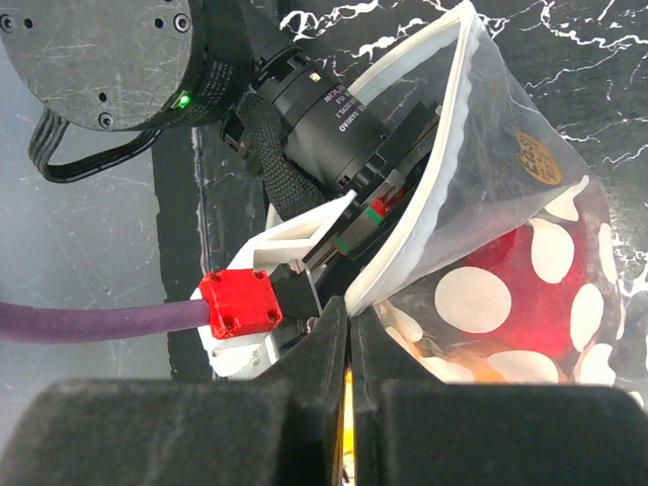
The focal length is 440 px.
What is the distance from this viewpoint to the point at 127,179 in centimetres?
44.7

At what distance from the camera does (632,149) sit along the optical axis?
258 mm

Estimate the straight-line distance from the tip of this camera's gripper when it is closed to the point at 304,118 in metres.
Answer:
0.083

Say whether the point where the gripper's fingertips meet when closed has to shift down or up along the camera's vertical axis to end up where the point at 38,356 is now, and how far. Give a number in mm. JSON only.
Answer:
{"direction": "down", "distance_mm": 105}

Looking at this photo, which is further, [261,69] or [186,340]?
[186,340]

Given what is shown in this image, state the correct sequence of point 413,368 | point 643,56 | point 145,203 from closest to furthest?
point 413,368 → point 643,56 → point 145,203

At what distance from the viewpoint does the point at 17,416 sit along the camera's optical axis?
51.7 cm

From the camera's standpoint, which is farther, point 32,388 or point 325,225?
point 32,388

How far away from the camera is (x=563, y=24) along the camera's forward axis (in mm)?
277

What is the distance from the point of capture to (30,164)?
51.4 centimetres

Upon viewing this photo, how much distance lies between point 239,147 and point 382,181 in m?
0.073

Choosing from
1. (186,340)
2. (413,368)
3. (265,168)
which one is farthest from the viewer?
(186,340)

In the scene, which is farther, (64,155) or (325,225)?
(64,155)

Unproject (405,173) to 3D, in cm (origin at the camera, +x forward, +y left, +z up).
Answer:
(17.3, -3.3, 2.8)

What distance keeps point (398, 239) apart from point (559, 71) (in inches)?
9.22

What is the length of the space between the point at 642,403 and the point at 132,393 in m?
0.314

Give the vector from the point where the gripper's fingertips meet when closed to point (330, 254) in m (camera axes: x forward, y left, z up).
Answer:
(0.036, 0.006, 0.016)

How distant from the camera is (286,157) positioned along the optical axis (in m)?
0.195

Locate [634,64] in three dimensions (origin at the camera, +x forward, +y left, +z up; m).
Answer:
(0.259, -0.193, 0.111)

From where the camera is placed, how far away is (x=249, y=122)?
0.635 feet

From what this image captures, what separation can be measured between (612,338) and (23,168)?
60.0 centimetres

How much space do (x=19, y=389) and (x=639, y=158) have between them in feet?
2.086

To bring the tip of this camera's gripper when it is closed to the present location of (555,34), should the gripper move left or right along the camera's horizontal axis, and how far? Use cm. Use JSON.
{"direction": "right", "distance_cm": 14.4}

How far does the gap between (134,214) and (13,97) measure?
239 millimetres

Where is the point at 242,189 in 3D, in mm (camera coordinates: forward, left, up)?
(389, 70, 46)

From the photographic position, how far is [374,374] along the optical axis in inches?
3.25

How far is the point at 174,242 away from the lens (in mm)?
417
